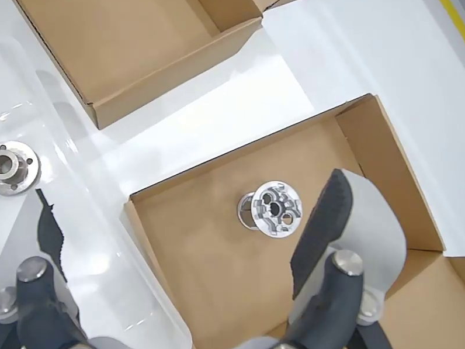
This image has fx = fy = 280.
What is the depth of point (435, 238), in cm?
32.4
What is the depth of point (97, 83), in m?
0.322
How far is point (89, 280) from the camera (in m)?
0.292
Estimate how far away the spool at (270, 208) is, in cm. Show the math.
True span ≈ 5.6 cm
Endpoints: (262, 232), (281, 181)
Span in pixels = sqrt((281 - 262)^2 + (232 - 181)^2) = 54 px
Depth = focal length * true span / span in pixels = 280 * 5.6 / 54 = 29.0 cm
